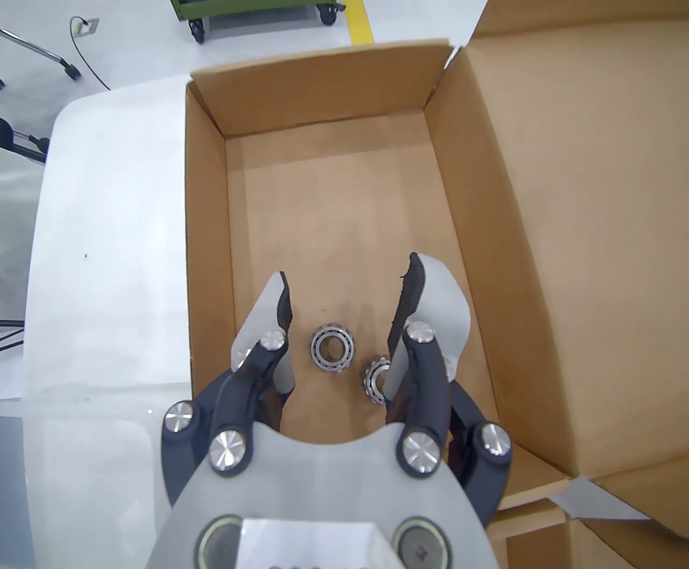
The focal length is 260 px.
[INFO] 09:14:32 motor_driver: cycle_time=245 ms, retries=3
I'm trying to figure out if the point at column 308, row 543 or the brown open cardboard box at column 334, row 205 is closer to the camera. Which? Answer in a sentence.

Looking at the point at column 308, row 543 and the brown open cardboard box at column 334, row 205, what sits nearer the lens is the point at column 308, row 543.

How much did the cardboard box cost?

Can't tell from the photo

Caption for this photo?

Gripper over bearings in a box

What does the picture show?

A two-fingered gripper reaches into an open cardboard box holding two metal bearings.

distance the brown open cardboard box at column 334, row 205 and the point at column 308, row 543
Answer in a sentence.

The brown open cardboard box at column 334, row 205 and the point at column 308, row 543 sit about 21.7 centimeters from each other.

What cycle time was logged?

245 ms

